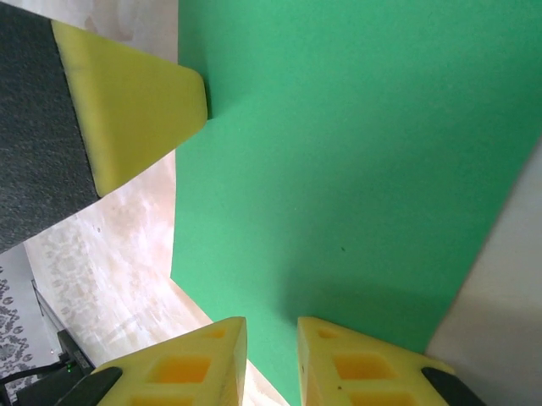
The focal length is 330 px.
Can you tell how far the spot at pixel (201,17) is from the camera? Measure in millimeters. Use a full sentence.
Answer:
From the viewpoint of this photo, the spot at pixel (201,17) is 92 millimeters away.
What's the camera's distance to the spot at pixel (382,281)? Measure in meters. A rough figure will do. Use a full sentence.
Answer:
Relative to the camera, the spot at pixel (382,281) sits at a depth of 0.07 meters.
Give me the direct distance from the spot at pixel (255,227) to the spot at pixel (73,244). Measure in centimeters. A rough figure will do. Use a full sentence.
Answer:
Measured in 3D, the distance from the spot at pixel (255,227) to the spot at pixel (73,244) is 24 centimeters.
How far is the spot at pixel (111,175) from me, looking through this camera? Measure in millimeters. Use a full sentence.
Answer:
The spot at pixel (111,175) sits 63 millimeters from the camera.
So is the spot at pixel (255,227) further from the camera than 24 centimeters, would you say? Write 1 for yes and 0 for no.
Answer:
0
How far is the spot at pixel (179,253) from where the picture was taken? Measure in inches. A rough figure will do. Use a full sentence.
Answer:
The spot at pixel (179,253) is at a depth of 5 inches.
